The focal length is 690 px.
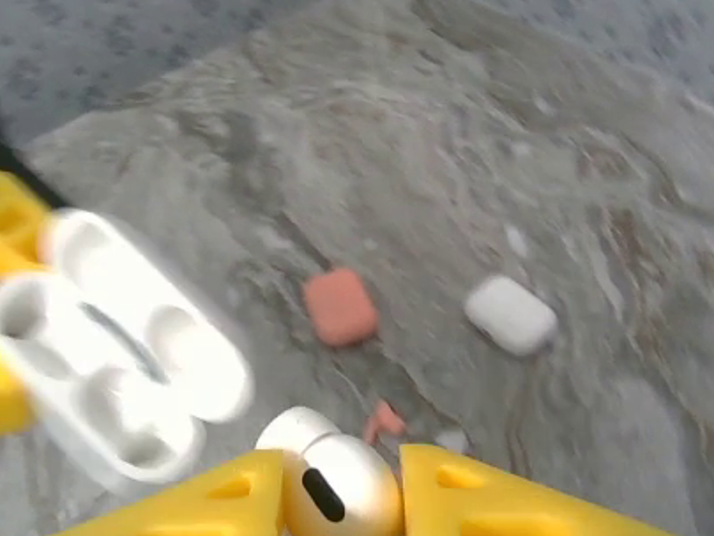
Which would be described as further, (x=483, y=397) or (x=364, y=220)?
(x=364, y=220)

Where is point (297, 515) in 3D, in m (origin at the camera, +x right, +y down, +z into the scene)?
(-0.007, 0.030, 0.086)

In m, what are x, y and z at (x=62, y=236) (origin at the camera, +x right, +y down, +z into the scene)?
(-0.066, -0.007, 0.152)

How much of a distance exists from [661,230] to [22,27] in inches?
25.32

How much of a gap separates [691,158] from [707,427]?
25.6cm

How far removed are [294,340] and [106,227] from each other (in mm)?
353

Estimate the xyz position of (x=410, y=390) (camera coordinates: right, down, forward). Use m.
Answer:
(0.035, 0.080, 0.467)

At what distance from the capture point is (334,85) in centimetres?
70.8

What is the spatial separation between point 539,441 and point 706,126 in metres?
0.354

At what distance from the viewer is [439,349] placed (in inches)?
19.07

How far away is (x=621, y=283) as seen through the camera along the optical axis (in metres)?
0.507

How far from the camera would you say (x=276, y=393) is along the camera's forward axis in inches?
18.65

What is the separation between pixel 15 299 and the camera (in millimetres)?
152

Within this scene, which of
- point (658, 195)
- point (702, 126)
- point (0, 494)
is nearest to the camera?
point (0, 494)

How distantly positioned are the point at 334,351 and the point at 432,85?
327 millimetres

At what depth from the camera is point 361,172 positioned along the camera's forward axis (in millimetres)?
615

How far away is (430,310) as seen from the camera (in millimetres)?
507

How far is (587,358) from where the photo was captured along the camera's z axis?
470 millimetres

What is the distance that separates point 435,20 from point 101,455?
0.724 metres

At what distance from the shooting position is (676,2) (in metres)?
0.627

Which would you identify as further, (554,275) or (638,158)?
(638,158)

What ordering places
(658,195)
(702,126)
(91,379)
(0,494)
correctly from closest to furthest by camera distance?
(91,379) → (0,494) → (658,195) → (702,126)

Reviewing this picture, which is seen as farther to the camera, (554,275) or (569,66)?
(569,66)
